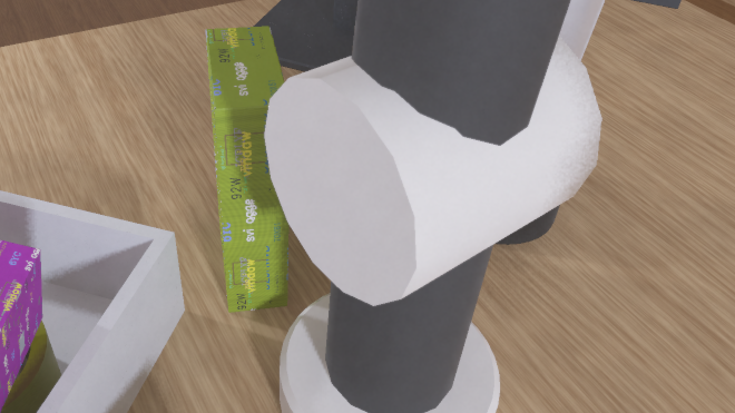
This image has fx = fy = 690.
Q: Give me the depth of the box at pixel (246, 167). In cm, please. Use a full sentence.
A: In camera coordinates, the box at pixel (246, 167) has a depth of 39.0 centimeters.
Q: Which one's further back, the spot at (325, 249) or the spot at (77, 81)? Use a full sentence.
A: Of the spot at (325, 249) and the spot at (77, 81), the one with the larger depth is the spot at (77, 81).
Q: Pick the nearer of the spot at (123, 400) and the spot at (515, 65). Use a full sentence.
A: Of the spot at (123, 400) and the spot at (515, 65), the lower depth value goes to the spot at (515, 65).
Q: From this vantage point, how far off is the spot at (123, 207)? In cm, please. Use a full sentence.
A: From where the picture was taken, the spot at (123, 207) is about 53.9 centimeters away.
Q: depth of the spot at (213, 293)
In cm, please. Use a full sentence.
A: The estimated depth of the spot at (213, 293) from the camera is 48.3 centimeters.
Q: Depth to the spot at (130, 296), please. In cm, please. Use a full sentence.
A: The z-distance from the camera to the spot at (130, 296) is 37.9 centimeters.
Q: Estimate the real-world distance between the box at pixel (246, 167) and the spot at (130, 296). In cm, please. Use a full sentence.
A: As the crow flies, the box at pixel (246, 167) to the spot at (130, 296) is 9.7 centimeters.
